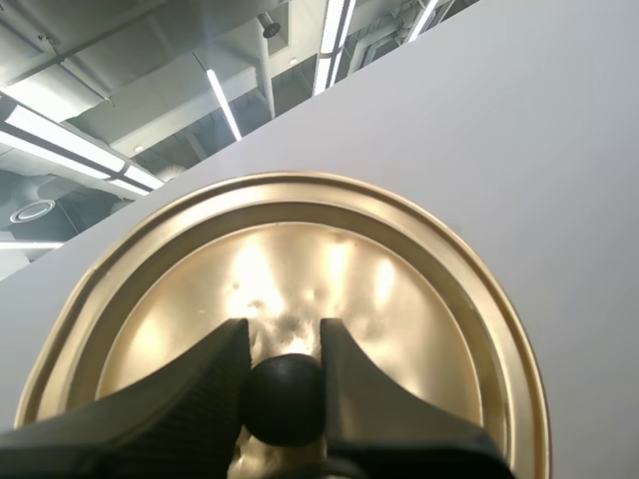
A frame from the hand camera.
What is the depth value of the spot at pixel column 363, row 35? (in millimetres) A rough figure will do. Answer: Approx. 2062 millimeters.
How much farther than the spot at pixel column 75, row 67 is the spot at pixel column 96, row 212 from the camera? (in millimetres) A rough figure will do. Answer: Approx. 391 millimeters.
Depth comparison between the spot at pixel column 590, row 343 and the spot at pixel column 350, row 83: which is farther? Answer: The spot at pixel column 350, row 83.
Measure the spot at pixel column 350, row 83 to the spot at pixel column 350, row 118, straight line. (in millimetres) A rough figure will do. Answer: Approx. 37 millimeters.
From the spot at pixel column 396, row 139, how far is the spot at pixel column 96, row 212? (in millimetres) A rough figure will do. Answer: Approx. 1853 millimeters.
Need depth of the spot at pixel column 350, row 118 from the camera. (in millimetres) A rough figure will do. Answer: Approx. 305 millimeters.
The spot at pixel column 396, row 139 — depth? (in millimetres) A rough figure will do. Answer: Approx. 297 millimeters.
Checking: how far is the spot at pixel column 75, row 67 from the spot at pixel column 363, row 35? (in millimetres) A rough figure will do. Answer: Approx. 1378 millimeters.
